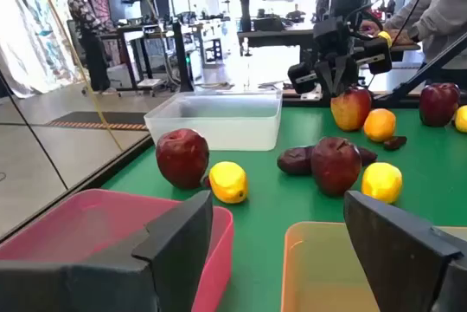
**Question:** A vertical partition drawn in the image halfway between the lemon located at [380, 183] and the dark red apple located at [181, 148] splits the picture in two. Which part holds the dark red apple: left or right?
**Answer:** Left

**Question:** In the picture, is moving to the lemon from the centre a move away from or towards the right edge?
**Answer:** Towards

